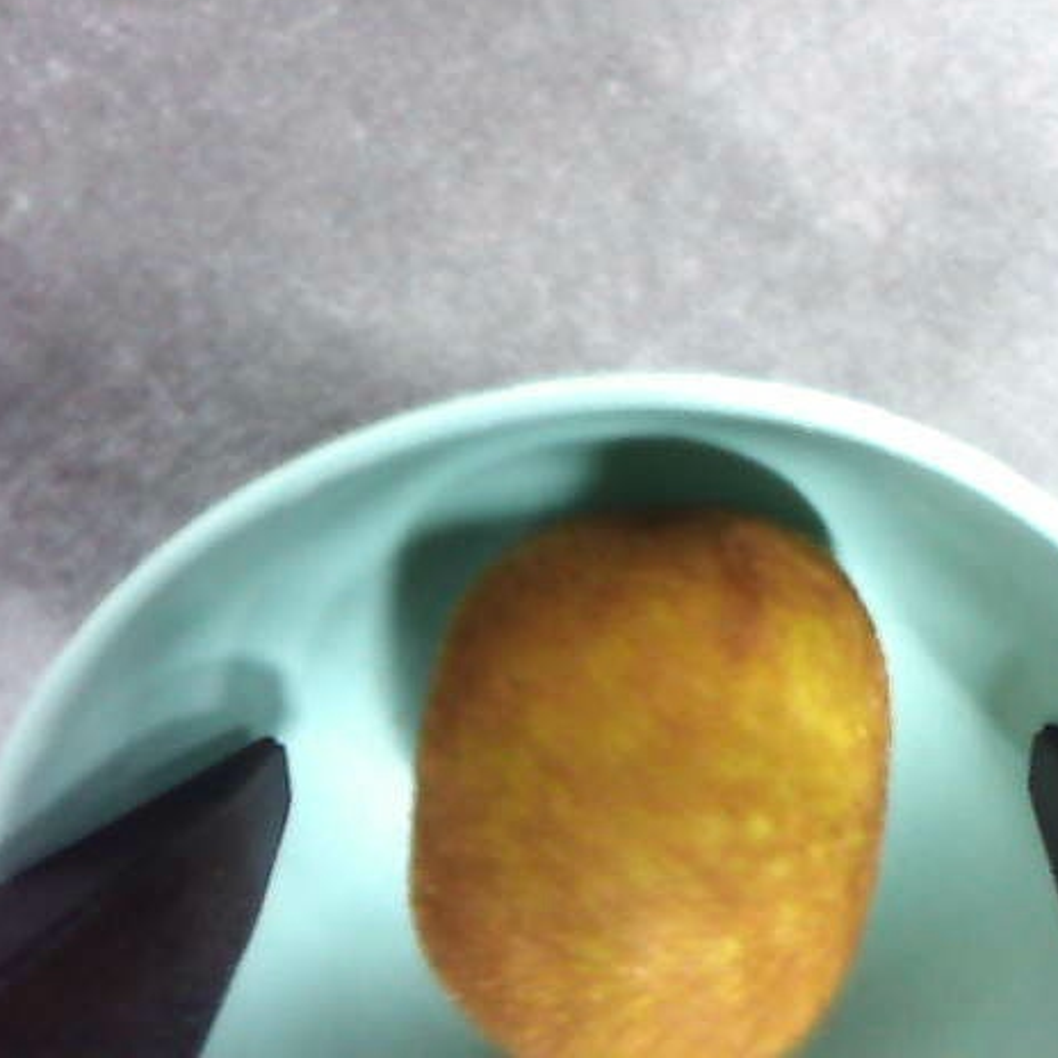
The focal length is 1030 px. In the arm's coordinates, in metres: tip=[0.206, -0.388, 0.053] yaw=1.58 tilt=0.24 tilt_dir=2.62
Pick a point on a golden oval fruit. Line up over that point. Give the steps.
Golden oval fruit: pixel (648, 774)
Spot straight below the gripper: (673, 760)
Gap right in the image ≈ -0.004 m
Gap up in the image ≈ 0.003 m
Image right, in the arm's axes = (cos(yaw), sin(yaw)) = (cos(1.58), sin(1.58)) = (-0.009, 1.000)
Image up, in the arm's axes = (-sin(yaw), cos(yaw)) = (-1.000, -0.009)
Move = gap right × image right + gap up × image up = -0.004 × (-0.009, 1.000) + 0.003 × (-1.000, -0.009) = (-0.003, -0.004) m
Target = tip + move = (0.206, -0.388) + (-0.003, -0.004) = (0.203, -0.392) m
Distance to move = √((-0.003)² + (-0.004)²) = 0.005 m
Lined up before moving (within 0.02 m)? 0.005 < 0.02, so yes
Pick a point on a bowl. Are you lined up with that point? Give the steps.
Bowl: pixel (990, 534)
Spot straight below the gripper: (673, 760)
Gap right in the image ≈ 0.037 m
Gap up in the image ≈ 0.027 m
Image right, in the arm's axes = (cos(yaw), sin(yaw)) = (cos(1.58), sin(1.58)) = (-0.009, 1.000)
Image up, in the arm's axes = (-sin(yaw), cos(yaw)) = (-1.000, -0.009)
Move = gap right × image right + gap up × image up = 0.037 × (-0.009, 1.000) + 0.027 × (-1.000, -0.009) = (-0.027, 0.037) m
Target = tip + move = (0.206, -0.388) + (-0.027, 0.037) = (0.179, -0.351) m
Distance to move = √((-0.027)² + 0.037²) = 0.046 m
Lined up (within 0.02 m)? 0.046 ≥ 0.02, so no
